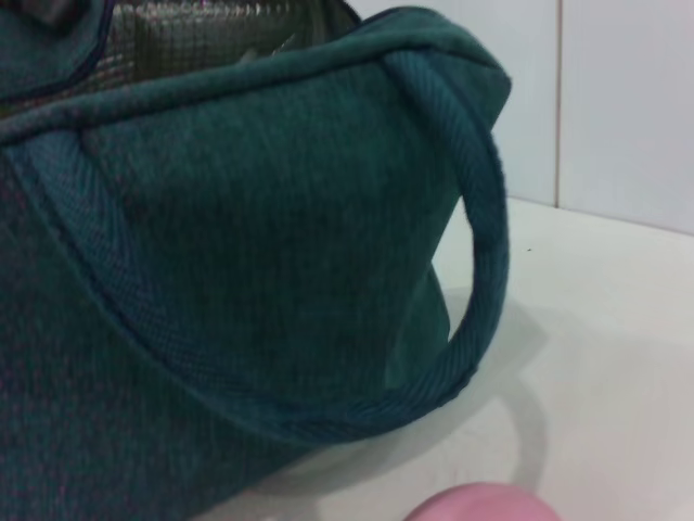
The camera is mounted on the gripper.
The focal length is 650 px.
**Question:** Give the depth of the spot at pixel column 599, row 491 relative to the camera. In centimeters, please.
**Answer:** The camera is 27.1 centimeters from the spot at pixel column 599, row 491.

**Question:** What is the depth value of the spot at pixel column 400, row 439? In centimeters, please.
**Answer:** The depth is 31.0 centimeters.

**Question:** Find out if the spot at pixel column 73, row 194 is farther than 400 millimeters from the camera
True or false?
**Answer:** false

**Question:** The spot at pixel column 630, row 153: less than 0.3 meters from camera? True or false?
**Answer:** false

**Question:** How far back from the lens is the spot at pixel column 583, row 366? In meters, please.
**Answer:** It's roughly 0.347 meters from the lens.

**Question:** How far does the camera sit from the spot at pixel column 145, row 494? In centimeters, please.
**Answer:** It's about 25.3 centimeters away.

